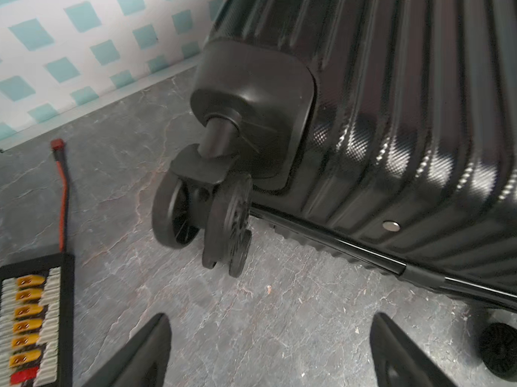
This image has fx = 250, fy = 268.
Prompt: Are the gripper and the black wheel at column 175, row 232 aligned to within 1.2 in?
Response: Nope.

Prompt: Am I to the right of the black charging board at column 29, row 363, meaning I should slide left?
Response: Yep.

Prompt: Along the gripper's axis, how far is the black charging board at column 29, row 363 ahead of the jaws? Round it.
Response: 9 cm.

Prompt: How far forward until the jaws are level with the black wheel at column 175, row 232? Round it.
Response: 5 cm.

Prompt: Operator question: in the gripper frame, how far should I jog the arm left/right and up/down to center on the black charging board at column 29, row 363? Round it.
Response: 24 cm to the left, 17 cm down.

